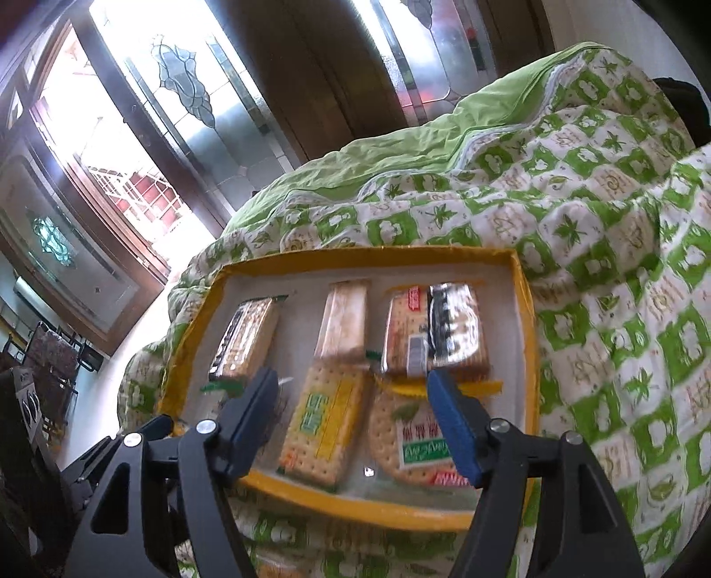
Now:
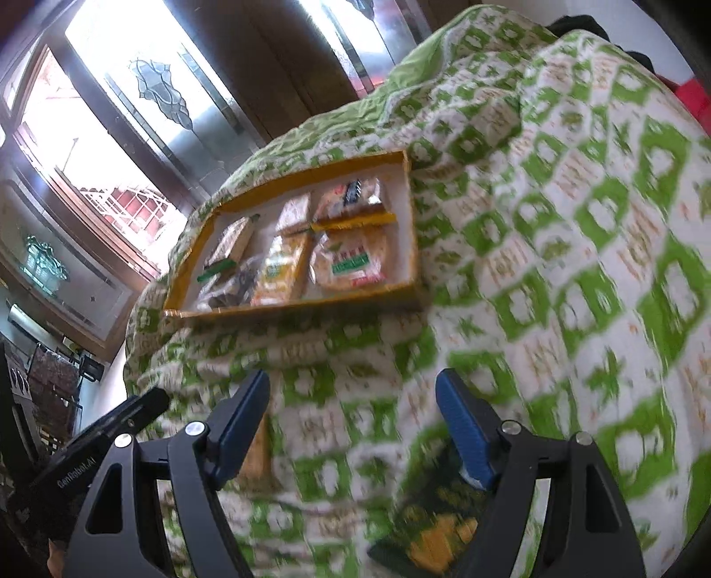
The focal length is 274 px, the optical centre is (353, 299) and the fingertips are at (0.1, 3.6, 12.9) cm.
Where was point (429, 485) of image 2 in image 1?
out of view
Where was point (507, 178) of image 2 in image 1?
[635, 342]
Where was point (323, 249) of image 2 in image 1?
[388, 407]
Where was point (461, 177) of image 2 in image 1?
[576, 310]
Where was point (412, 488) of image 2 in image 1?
out of view
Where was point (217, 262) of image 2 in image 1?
[230, 377]
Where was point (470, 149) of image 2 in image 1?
[594, 271]
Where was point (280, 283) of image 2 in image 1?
[323, 448]
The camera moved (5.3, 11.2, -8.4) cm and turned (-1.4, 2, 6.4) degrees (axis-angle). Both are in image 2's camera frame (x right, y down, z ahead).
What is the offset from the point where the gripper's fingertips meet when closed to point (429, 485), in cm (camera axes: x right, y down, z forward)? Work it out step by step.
In image 1: out of view, so can't triangulate
Estimated depth ~ 12.8 cm
Right of the camera ~ 4.4 cm
Down from the camera ~ 10.8 cm
From the fingertips = (right, down, depth) - fingertips = (4.4, 10.8, 12.8) - (0.1, 3.6, 12.9) = (4.3, 7.2, -0.1) cm
Between the fingers? no
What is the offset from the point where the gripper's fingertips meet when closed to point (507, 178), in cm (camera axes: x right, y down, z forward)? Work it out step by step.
In image 1: (635, 342)
Lens distortion: too large to triangulate
Estimated depth ~ 18.6 cm
Right of the camera ~ 12.9 cm
Down from the camera ~ -10.1 cm
From the fingertips = (right, down, depth) - fingertips = (12.9, -10.1, 18.6) - (0.1, 3.6, 12.9) = (12.8, -13.7, 5.7) cm
Between the fingers? no
